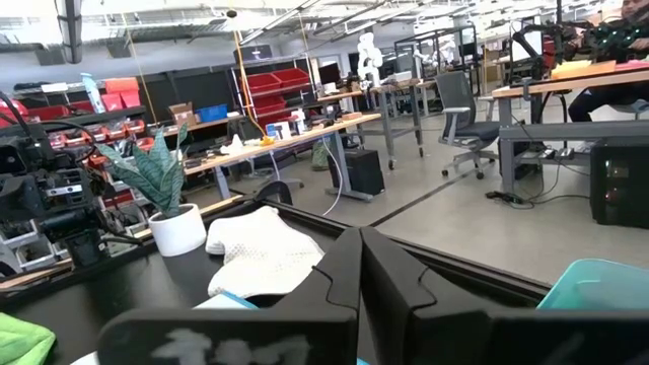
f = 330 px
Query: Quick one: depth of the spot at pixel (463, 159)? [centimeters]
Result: 347.9 centimeters.
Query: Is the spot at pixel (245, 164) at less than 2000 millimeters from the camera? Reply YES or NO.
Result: NO.
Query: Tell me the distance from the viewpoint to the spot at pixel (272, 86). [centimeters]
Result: 434.8 centimeters.
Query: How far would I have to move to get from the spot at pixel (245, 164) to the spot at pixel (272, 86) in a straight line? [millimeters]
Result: 1339 millimeters.
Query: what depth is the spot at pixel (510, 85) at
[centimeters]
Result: 249.9 centimeters.
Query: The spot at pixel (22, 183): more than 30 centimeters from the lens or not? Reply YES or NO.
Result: YES.
